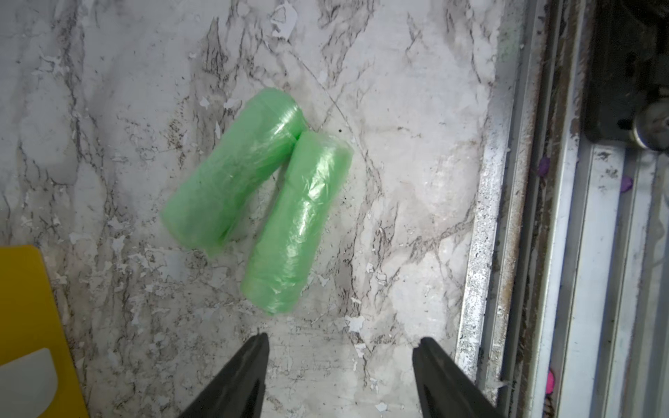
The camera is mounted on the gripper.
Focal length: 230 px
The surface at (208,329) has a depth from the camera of 0.178 metres.
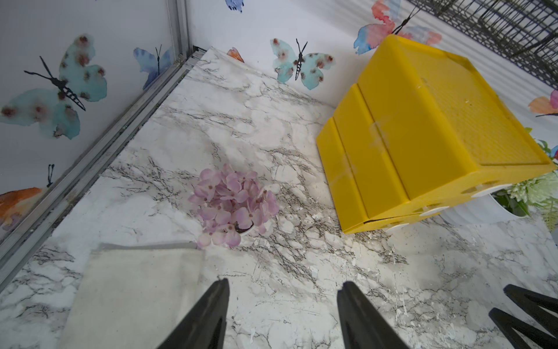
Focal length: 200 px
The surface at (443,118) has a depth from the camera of 0.207 metres.
